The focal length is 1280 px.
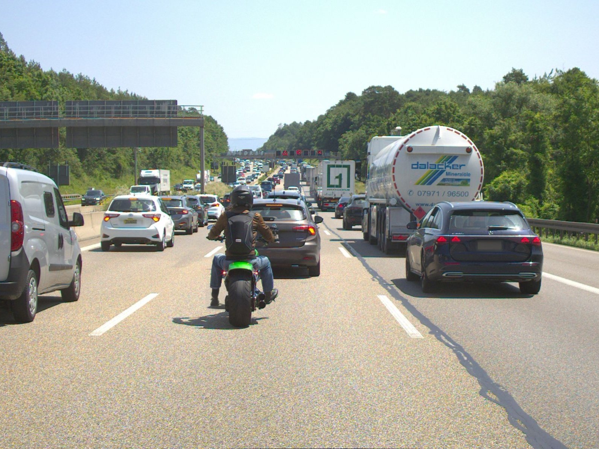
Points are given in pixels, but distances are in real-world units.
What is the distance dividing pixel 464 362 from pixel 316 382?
1.84m

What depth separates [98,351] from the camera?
1253 centimetres

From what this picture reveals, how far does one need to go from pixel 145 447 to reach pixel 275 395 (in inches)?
84.9

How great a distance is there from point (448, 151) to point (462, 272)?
13.4 m

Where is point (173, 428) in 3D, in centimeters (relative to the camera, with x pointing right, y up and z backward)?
(-83, -134, -847)

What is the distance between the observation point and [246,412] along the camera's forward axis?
360 inches

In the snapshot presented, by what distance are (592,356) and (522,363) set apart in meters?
0.97

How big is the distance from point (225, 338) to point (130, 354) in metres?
1.70

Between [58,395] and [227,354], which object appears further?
[227,354]

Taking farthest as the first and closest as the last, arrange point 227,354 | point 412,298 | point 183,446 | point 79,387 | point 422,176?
point 422,176
point 412,298
point 227,354
point 79,387
point 183,446

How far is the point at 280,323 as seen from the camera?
1542 centimetres

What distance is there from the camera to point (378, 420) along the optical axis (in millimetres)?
8860

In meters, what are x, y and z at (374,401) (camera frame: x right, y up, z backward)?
(0.56, -1.32, -9.62)

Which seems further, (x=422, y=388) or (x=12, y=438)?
(x=422, y=388)

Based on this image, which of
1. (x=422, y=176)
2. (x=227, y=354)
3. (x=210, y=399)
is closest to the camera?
(x=210, y=399)

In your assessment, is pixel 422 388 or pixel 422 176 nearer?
pixel 422 388

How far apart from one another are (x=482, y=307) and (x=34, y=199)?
6.51 metres

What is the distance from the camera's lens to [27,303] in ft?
48.3

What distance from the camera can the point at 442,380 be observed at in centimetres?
1067

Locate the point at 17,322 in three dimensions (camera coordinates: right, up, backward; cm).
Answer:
(-335, -116, -1531)

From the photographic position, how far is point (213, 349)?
42.1 ft

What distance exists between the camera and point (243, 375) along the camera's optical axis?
36.0ft

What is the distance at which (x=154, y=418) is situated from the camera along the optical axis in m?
8.81
